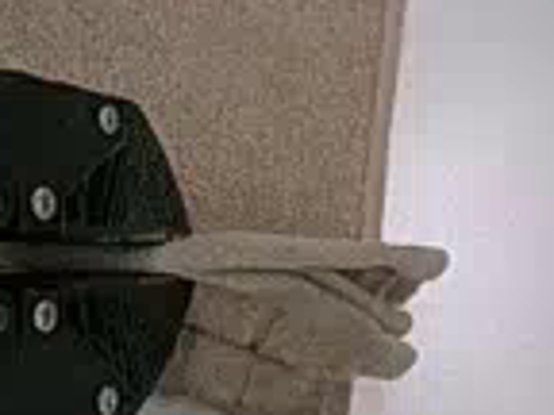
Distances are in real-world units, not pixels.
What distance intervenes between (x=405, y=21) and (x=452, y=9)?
0.119ft

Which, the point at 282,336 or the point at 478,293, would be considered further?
the point at 478,293

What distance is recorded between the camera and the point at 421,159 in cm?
31.7

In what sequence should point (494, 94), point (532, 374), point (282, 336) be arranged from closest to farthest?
1. point (282, 336)
2. point (532, 374)
3. point (494, 94)

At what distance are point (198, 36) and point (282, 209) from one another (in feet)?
0.21

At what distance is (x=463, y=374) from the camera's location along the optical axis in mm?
275

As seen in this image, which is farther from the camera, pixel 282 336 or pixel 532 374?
pixel 532 374

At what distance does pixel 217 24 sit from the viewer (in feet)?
0.96

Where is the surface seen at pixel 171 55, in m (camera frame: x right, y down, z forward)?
(-0.031, -0.048, 0.280)

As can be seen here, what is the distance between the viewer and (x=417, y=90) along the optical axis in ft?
1.11

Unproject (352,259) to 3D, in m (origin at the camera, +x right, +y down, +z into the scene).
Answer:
(0.021, 0.015, 0.237)

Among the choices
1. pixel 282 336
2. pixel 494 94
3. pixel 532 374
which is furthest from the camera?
pixel 494 94

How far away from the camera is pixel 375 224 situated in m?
0.28

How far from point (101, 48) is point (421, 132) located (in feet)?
0.40

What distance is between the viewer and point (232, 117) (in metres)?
0.28

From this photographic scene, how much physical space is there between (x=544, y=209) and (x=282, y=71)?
12.8 centimetres

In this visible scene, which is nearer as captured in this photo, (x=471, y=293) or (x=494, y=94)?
(x=471, y=293)

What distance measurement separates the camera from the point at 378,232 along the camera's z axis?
28.3cm

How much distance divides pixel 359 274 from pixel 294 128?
0.220ft

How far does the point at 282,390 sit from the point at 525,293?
12.0cm

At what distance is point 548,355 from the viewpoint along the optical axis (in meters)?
0.30

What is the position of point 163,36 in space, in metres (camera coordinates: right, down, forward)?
(-0.034, -0.054, 0.283)

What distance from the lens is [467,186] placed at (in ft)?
1.06
